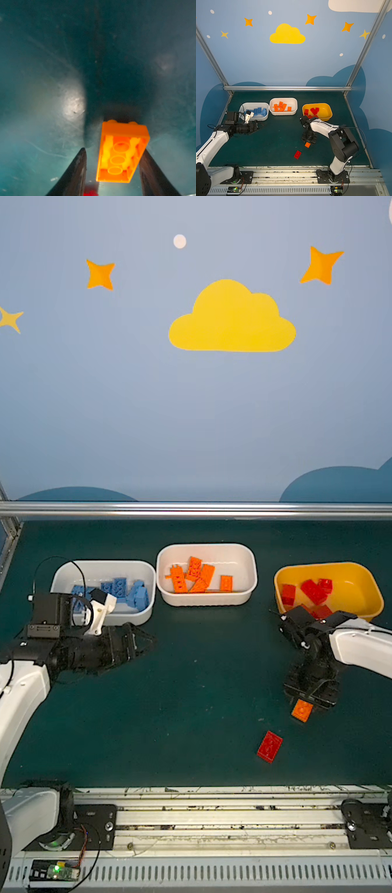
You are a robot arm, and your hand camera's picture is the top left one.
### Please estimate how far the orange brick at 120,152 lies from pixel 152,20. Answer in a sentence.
The distance is about 0.080m.

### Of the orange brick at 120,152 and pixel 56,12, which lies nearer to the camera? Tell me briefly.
Should be pixel 56,12.

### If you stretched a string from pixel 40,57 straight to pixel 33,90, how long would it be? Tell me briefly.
About 0.023m apart.

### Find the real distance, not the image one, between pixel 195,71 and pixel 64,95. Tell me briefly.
~0.085m

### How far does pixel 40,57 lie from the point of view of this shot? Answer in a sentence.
Its depth is about 0.065m.

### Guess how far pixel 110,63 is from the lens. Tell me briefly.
Looks like 0.063m.

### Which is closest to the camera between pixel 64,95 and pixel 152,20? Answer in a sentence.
That's pixel 152,20.

